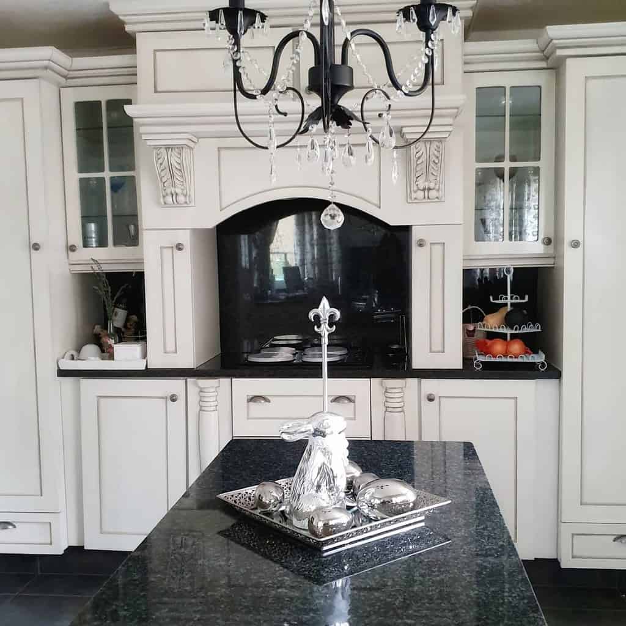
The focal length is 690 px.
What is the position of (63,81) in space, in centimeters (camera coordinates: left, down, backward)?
(106, -99, -294)

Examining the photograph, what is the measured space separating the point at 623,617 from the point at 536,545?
0.39 meters

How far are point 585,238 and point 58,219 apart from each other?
2165mm

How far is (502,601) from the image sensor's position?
42.1 inches

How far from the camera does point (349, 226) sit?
3244 millimetres

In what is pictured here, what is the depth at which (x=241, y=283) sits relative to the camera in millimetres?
3332

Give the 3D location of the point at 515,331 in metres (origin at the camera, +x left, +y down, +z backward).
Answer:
(-0.84, 0.08, -2.85)

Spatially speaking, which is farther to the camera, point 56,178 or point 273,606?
point 56,178

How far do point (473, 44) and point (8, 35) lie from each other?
2.11m

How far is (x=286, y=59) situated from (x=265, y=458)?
1.63m

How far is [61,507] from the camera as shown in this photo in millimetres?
2951

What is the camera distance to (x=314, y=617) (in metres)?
1.02

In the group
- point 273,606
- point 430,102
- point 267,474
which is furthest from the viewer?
point 430,102

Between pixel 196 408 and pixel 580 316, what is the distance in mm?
1580

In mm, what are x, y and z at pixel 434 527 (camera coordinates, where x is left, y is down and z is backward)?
(-238, 419, -1341)

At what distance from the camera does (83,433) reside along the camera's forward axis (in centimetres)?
292

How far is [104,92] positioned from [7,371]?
126 centimetres

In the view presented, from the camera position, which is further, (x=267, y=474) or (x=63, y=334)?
(x=63, y=334)

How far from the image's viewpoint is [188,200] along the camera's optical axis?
111 inches

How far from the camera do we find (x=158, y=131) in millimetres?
2703

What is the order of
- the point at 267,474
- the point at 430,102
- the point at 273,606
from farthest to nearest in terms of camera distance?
the point at 430,102
the point at 267,474
the point at 273,606

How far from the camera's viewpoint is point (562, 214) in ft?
8.88

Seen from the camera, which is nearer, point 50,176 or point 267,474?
point 267,474
